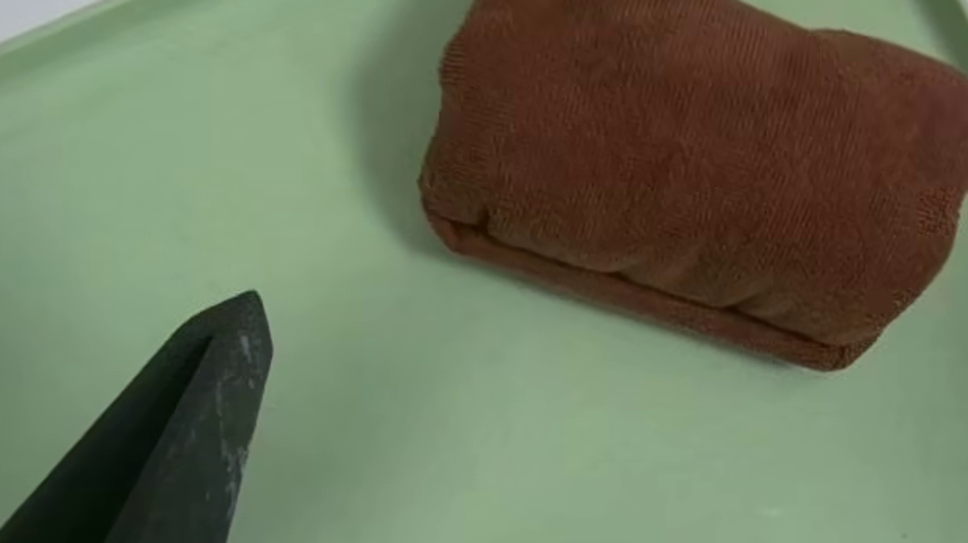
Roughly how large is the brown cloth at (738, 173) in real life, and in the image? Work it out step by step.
Physical size ~ 12.3 cm
Edge pixels: (445, 50), (943, 260)
Apparent size = sqrt((943 - 445)**2 + (260 - 50)**2) = 540 px
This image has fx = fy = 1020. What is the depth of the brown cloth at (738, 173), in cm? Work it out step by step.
Depth = focal length * physical size / apparent size = 1020 * 12.3 / 540 = 23.2 cm
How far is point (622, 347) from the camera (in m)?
0.277
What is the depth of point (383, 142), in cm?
27.4
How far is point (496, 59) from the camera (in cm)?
22.5
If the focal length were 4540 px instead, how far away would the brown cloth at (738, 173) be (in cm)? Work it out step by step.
Depth = focal length * physical size / apparent size = 4540 * 12.3 / 540 = 103.4 cm
